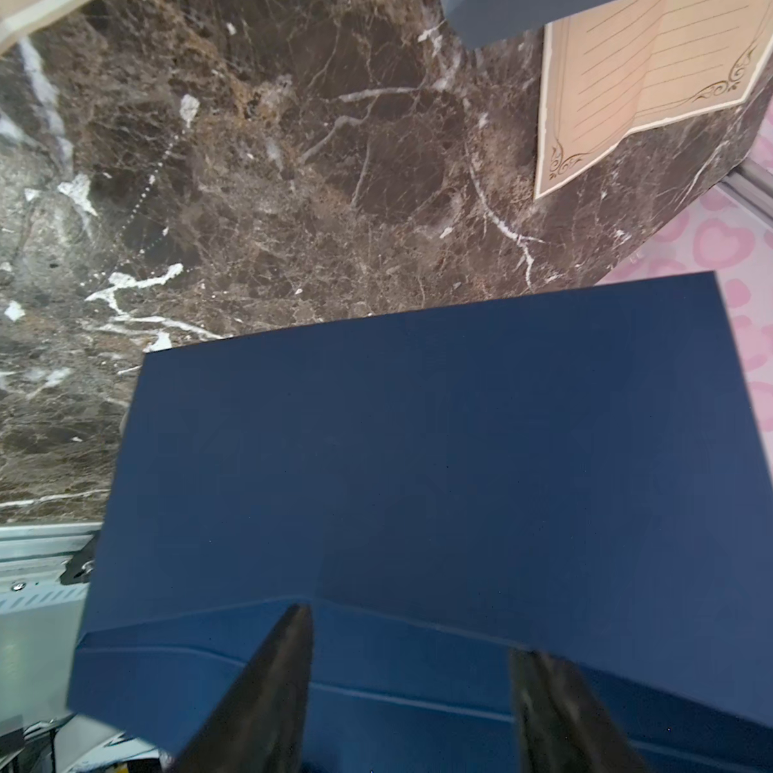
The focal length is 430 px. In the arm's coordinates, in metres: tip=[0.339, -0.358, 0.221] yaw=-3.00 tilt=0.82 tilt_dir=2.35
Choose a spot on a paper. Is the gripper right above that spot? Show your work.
Paper: pixel (642, 62)
Going straight down, the gripper lands at: (315, 448)
Error right in the picture ≈ 0.313 m
Error up in the picture ≈ -0.065 m (measured parallel to the ground, though from here the point appears above the landing spot)
Picture right, in the arm's axes = (cos(yaw), sin(yaw)) = (cos(-3.00), sin(-3.00)) = (-0.990, -0.141)
Picture up, in the arm's axes = (-sin(yaw), cos(yaw)) = (0.141, -0.990)
Move = error right × picture right + error up × picture up = 0.313 × (-0.990, -0.141) + (-0.065) × (0.141, -0.990) = (-0.319, 0.020) m
Target = tip + move = (0.339, -0.358) + (-0.319, 0.020) = (0.020, -0.338) m
Distance to move = √((-0.319)² + 0.020²) = 0.320 m
Lined up (within 0.02 m)? 0.320 ≥ 0.02, so no
